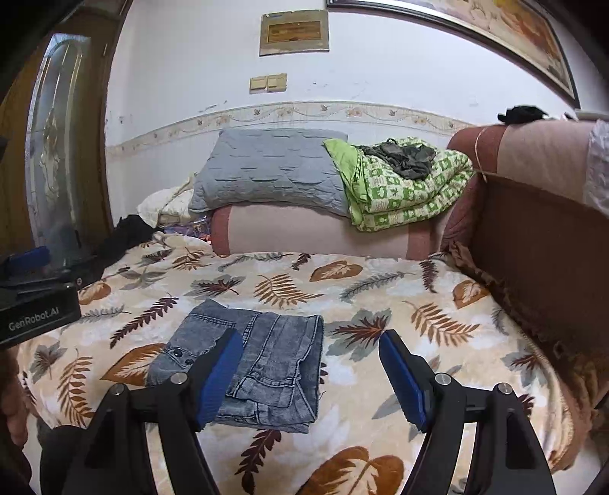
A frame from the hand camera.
the spot at pixel column 148, row 314 distance from lens ... 448 millimetres
depth of the spot at pixel column 497, row 281 ... 508 millimetres
the spot at pixel column 405, row 91 camera depth ... 767 millimetres
farther from camera (the spot at pixel column 278, row 427 vs the spot at pixel column 473, row 371) ... The spot at pixel column 473, row 371
less depth (the spot at pixel column 287, row 258 vs the spot at pixel column 433, row 321) ... The spot at pixel column 433, row 321
